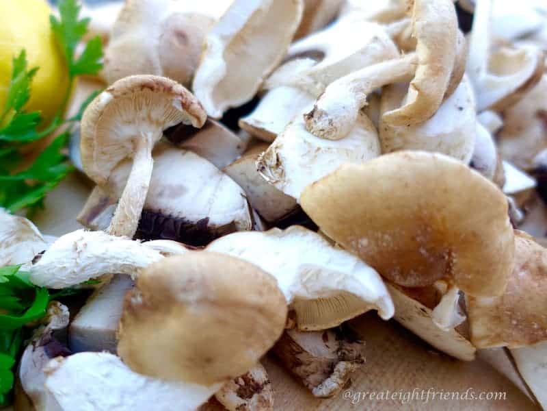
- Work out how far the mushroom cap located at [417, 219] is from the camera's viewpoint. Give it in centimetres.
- The camera is separated from the mushroom cap located at [417, 219] by 19.5 cm.
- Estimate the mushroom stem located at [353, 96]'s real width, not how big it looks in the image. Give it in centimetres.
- Measured across, the mushroom stem located at [353, 96] comes to 1.1 cm.
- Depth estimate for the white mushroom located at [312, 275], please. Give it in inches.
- Measured from the camera, the white mushroom located at [312, 275] is 8.2 in away.
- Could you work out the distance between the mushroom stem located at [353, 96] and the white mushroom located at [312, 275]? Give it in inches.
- The mushroom stem located at [353, 96] and the white mushroom located at [312, 275] are 2.3 in apart.
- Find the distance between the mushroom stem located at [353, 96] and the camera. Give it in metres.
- In this image, the depth of the mushroom stem located at [353, 96] is roughly 0.232 m.
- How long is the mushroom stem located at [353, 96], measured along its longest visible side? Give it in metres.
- The overall length of the mushroom stem located at [353, 96] works out to 0.039 m.
